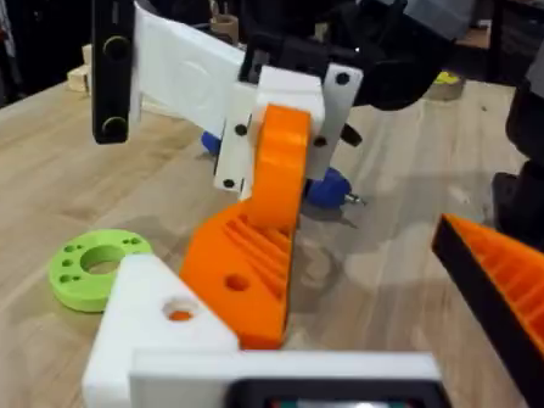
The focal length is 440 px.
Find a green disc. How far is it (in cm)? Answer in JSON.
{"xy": [84, 262], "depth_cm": 38.8}
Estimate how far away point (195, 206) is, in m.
0.485
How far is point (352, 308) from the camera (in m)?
0.370
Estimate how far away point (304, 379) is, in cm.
10.0
